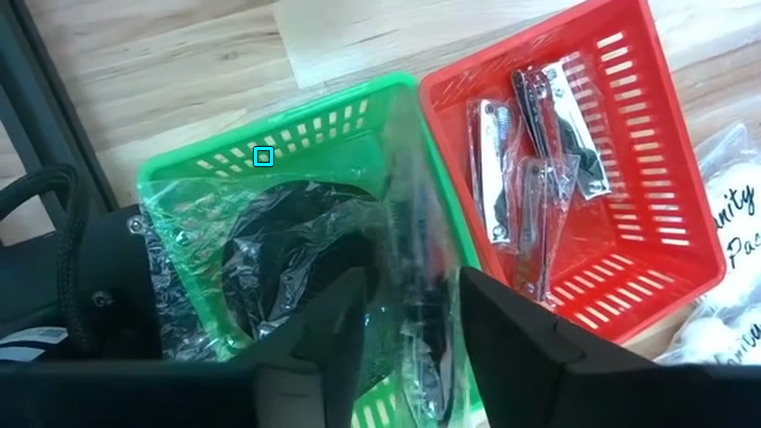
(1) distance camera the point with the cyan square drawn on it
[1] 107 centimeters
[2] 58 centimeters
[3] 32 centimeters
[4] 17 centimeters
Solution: 4
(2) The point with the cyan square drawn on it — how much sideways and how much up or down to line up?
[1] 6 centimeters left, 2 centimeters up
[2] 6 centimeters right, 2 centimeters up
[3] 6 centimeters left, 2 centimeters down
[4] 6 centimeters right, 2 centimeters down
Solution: 1
